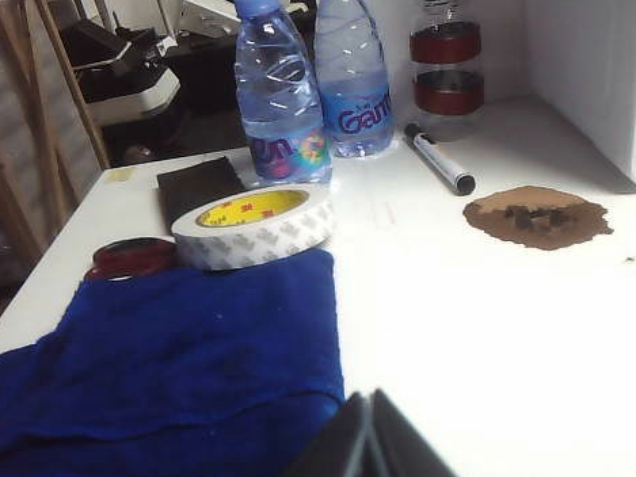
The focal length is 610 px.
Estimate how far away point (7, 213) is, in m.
1.719
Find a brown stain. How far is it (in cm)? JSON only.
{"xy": [533, 216], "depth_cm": 45.2}
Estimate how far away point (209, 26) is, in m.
3.313
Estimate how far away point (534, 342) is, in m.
0.340
